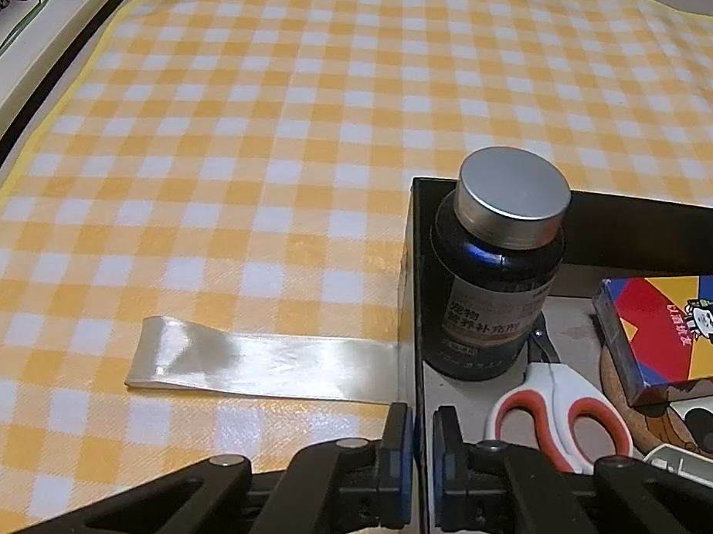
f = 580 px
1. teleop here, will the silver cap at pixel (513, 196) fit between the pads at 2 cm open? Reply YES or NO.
NO
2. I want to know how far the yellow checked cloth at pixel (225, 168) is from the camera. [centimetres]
32.1 cm
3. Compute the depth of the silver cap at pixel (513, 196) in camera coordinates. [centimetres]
19.7 cm
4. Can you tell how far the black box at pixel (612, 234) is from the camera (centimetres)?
26.3 cm
